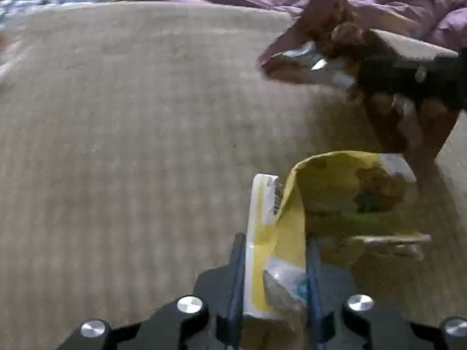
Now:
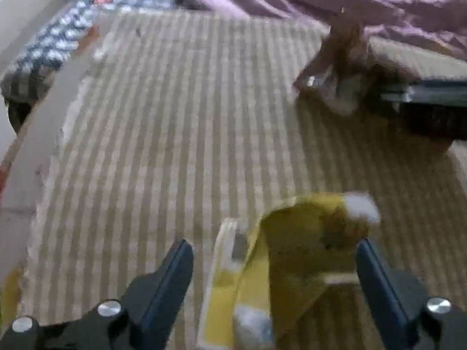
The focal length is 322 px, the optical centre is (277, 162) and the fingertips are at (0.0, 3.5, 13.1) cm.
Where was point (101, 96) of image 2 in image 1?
[5, 132]
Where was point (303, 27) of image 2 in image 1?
[247, 11]
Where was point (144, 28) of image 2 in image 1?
[54, 31]
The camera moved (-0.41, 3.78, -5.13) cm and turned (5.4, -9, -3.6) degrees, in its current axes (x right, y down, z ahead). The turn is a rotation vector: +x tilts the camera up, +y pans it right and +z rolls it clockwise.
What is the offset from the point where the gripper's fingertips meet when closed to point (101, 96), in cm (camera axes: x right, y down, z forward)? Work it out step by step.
Match in image 1: (5, 132)
Lens distortion: large, but it mostly cancels out here
With the camera's turn undone = (5, 132) rotated by (-5.4, 9, 3.6) degrees = (85, 150)
Parallax in y = 150 - 96 = 54 px
Pixels from centre = 150 - 162 = -12 px
Depth = (focal length * move down - pixels from centre * move ahead) / parallax = (322 * 3.78 - (-12) * (-5.13)) / 54 = (1217.16 - 61.56) / 54 = 1155.6 / 54 = 21.4 cm
Right of the camera ~ -13.3 cm
Down from the camera ~ -5.0 cm
From the fingertips = (right, down, depth) - fingertips = (-13.3, -5.0, 21.4) - (0.0, 3.5, 13.1) = (-13.3, -8.5, 8.3) cm
Would the fingertips close on that exact spot? no
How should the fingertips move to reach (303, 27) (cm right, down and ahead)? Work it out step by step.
Match in image 1: (247, 11)
Lens distortion: large, but it mostly cancels out here
With the camera's turn undone = (247, 11) rotated by (-5.4, 9, 3.6) degrees = (306, 47)
Parallax in y = 47 - 27 = 20 px
Pixels from centre = 47 - 162 = -115 px
Depth = (focal length * move down - pixels from centre * move ahead) / parallax = (322 * 3.78 - (-115) * (-5.13)) / 20 = (1217.16 - 589.95) / 20 = 627.21 / 20 = 31.4 cm
Right of the camera ~ 2.7 cm
Down from the camera ~ -14.1 cm
From the fingertips = (right, down, depth) - fingertips = (2.7, -14.1, 31.4) - (0.0, 3.5, 13.1) = (2.7, -17.6, 18.3) cm
Would the fingertips close on that exact spot? no
